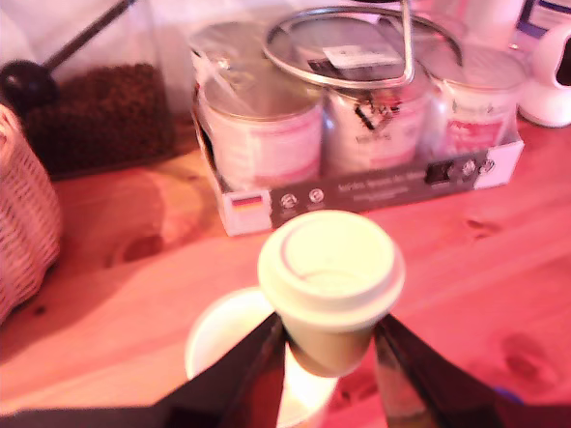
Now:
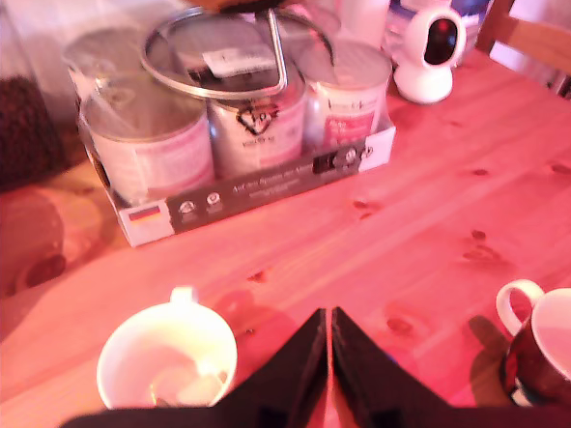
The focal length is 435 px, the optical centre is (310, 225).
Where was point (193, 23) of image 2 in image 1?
[315, 22]
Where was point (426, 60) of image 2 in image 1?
[558, 79]
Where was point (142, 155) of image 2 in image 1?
[255, 135]
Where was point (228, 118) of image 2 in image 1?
[345, 108]
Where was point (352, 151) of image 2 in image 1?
[470, 162]
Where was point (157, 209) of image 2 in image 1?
[259, 198]
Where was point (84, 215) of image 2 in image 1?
[186, 201]
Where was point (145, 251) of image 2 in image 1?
[240, 242]
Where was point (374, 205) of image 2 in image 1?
[491, 226]
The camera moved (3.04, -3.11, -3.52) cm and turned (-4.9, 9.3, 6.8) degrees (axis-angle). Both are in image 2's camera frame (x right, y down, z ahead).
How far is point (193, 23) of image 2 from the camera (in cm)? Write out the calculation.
Same point in image 1: (315, 22)
Lens distortion: small
Without the rotation = (315, 22) rotated by (4.9, -9.3, -6.8) degrees = (215, -24)
Disparity in y = -24 - 23 = -47 px
Pixels from centre = -24 - 225 = -249 px
Depth = (focal length * move down - pixels from centre * move ahead) / disparity = (435 * (-3.11) - (-249) * (-3.52)) / (-47) = (-1352.85 - 876.48) / (-47) = -2229.33 / (-47) = 47.4 cm
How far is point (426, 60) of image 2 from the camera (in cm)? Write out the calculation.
Same point in image 1: (558, 79)
Lens distortion: small
Without the rotation = (558, 79) rotated by (4.9, -9.3, -6.8) degrees = (459, 25)
Disparity in y = 25 - 60 = -35 px
Pixels from centre = 25 - 225 = -200 px
Depth = (focal length * move down - pixels from centre * move ahead) / disparity = (435 * (-3.11) - (-200) * (-3.52)) / (-35) = (-1352.85 - 704) / (-35) = -2056.85 / (-35) = 58.8 cm
